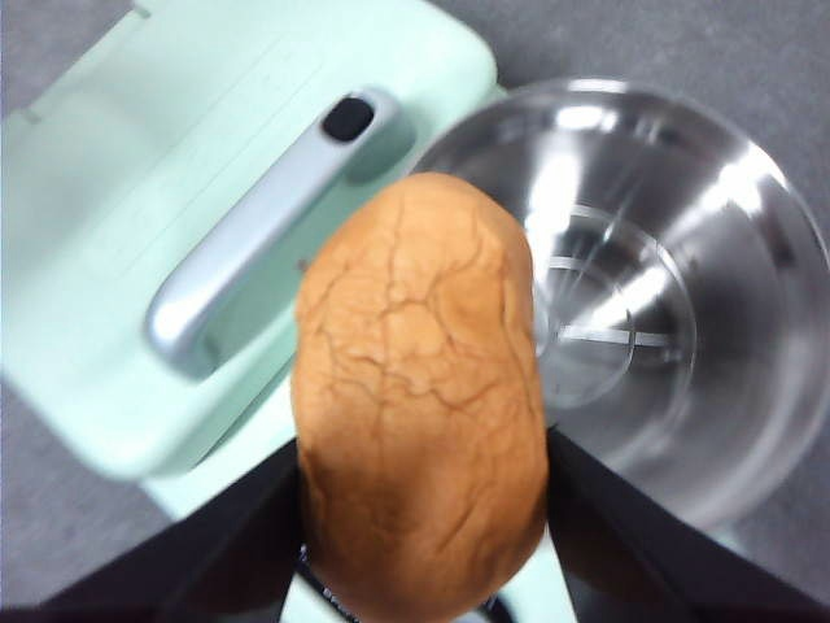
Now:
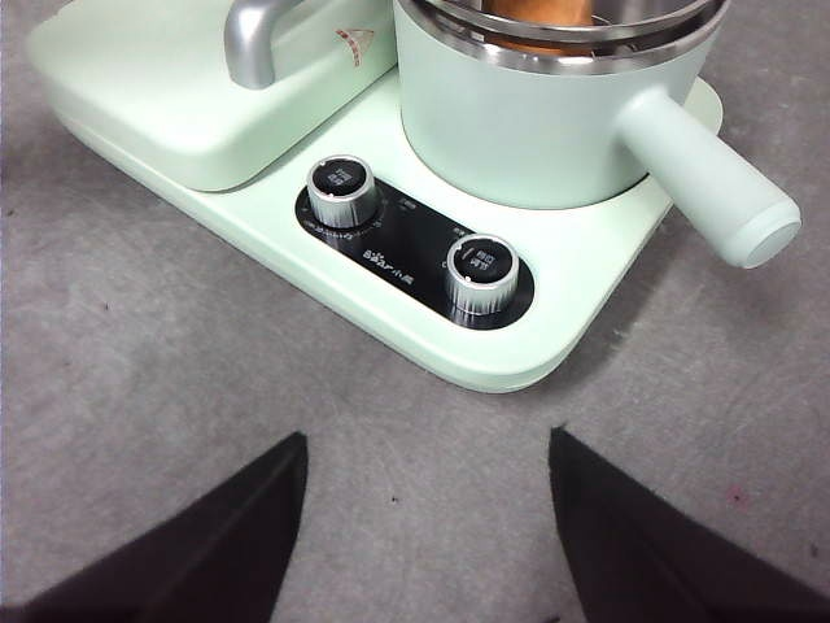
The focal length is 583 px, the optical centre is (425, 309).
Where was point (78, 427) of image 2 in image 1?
out of view
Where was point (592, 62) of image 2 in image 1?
hidden
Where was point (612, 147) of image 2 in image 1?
hidden
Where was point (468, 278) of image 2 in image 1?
out of view
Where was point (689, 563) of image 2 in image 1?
on the gripper
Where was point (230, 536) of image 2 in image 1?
on the gripper
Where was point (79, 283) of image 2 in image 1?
[40, 494]
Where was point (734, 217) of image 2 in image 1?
out of view
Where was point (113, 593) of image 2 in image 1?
on the gripper
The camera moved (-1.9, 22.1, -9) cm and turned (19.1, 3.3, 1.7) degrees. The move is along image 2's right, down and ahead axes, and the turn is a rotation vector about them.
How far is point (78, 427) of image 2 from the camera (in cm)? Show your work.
Match in image 1: out of view, so can't triangulate
Estimated depth: about 29.8 cm
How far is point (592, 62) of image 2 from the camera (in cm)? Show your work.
Match in image 1: hidden, so can't triangulate
Estimated depth: about 23.4 cm
